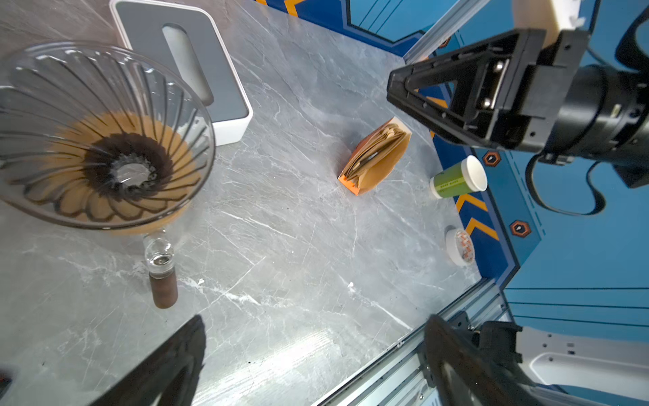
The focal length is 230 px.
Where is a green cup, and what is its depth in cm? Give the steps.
Position in the image: (463, 179)
Edges: (455, 164), (460, 194)
Size in pixels = sqrt((460 - 455)**2 + (194 - 164)**2) = 30 px
Actual size ~ 7.3 cm
Distance from the camera = focal length * actual size / size in pixels = 230 * 7.3 / 30 = 56.0 cm
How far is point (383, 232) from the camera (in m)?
0.496
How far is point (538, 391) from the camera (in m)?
0.361
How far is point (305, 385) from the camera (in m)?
0.327
